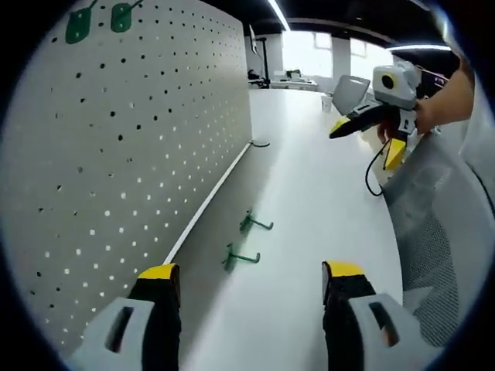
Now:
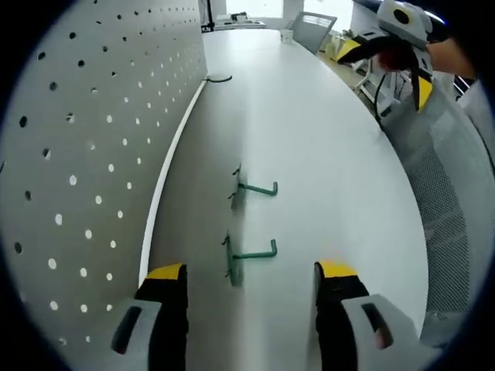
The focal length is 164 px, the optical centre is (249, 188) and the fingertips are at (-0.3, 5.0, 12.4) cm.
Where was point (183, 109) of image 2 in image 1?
[227, 164]
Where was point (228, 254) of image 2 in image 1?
[229, 251]
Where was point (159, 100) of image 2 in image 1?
[204, 151]
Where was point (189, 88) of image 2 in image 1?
[234, 148]
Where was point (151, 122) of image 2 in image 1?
[195, 169]
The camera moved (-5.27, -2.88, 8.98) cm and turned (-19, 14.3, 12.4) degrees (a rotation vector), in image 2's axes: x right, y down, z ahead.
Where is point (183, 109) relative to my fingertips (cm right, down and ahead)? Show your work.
In image 1: (227, 164)
Lens distortion: too large to triangulate
Depth by eye ≈ 21.1 cm
Right of the camera ≈ -9.9 cm
Down from the camera ≈ -11.9 cm
Offset = (right, down, depth) − fingertips = (-9.9, -11.9, 21.1) − (-0.3, 5.0, 12.4) = (-9.6, -16.9, 8.7) cm
Would the fingertips close on that exact spot? no
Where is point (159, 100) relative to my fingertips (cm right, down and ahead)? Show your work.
In image 1: (204, 151)
Lens distortion: too large to triangulate
Depth by eye ≈ 14.2 cm
Right of the camera ≈ -9.9 cm
Down from the camera ≈ -9.8 cm
Offset = (right, down, depth) − fingertips = (-9.9, -9.8, 14.2) − (-0.3, 5.0, 12.4) = (-9.6, -14.8, 1.8) cm
Would the fingertips close on that exact spot? no
